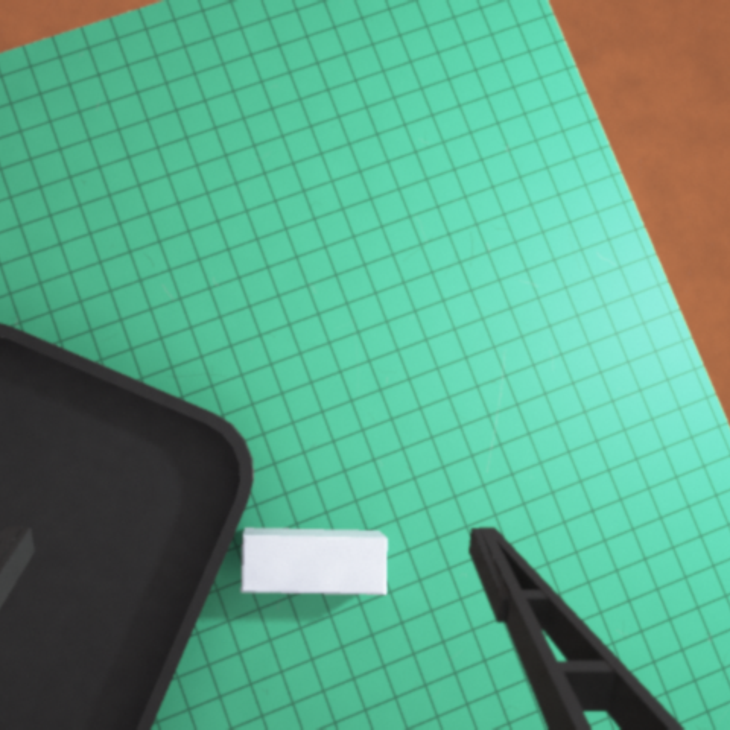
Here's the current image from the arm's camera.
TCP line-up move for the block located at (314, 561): right by 0.8 in, down by 5.5 in
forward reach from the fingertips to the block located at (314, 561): 6.9 in
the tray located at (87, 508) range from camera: 15.3 in
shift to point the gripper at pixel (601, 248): right by 8.2 in, up by 0.6 in
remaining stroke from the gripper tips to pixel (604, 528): 8.4 in
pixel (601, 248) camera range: 16.6 in
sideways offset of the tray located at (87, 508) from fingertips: left by 4.5 in
